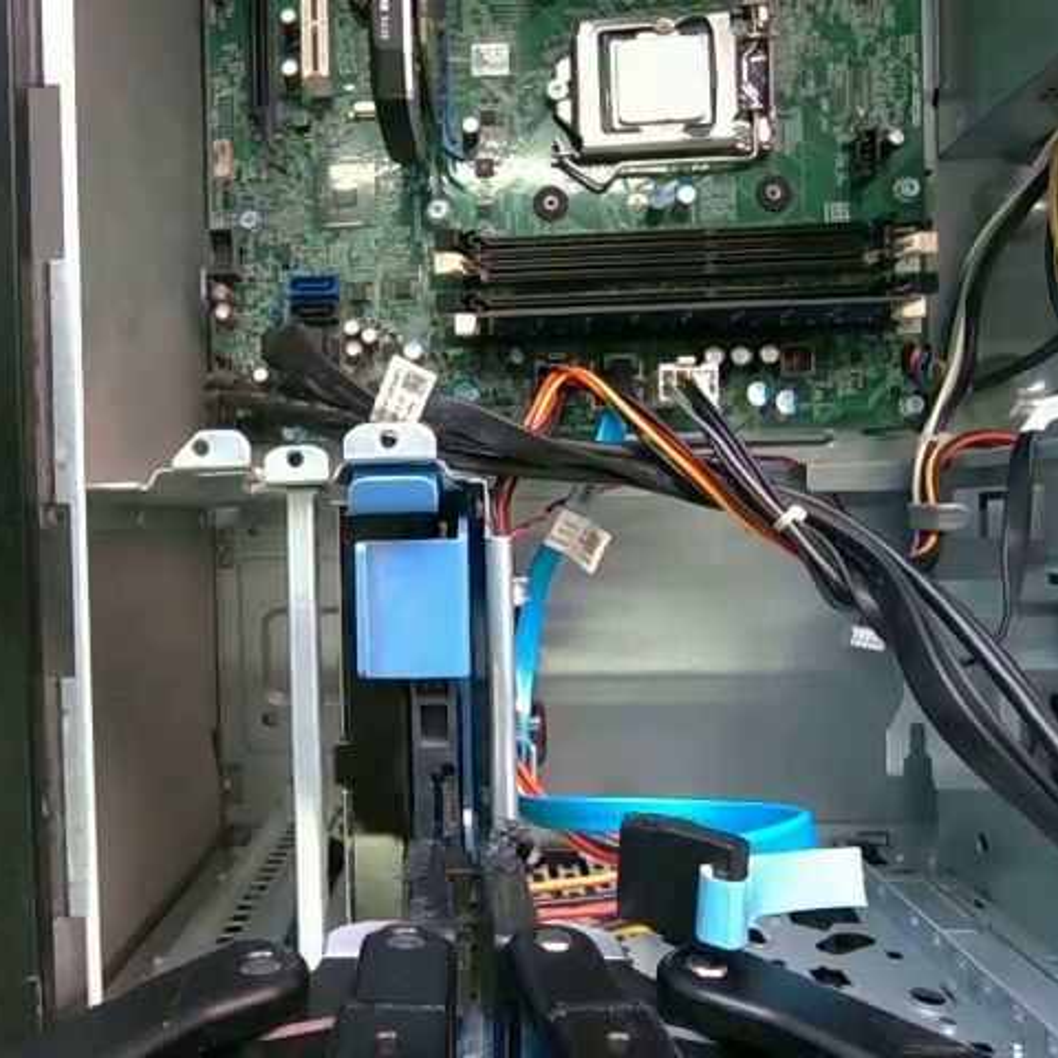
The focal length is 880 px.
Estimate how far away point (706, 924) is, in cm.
10.6
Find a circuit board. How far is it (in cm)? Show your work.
Pixel: (309, 197)
Edge pixels: (210, 216), (924, 216)
Size in pixels = 924 - 210 = 714 px
Physical size ≈ 24.2 cm
Depth = focal length · physical size / size in pixels = 880 · 24.2 / 714 = 29.8 cm
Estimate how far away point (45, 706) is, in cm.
15.6
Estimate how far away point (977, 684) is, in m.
0.24
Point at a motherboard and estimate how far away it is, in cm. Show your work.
Pixel: (490, 192)
Edge pixels: (210, 216), (926, 216)
Size in pixels = 926 - 210 = 716 px
Physical size ≈ 24.4 cm
Depth = focal length · physical size / size in pixels = 880 · 24.4 / 716 = 30.0 cm
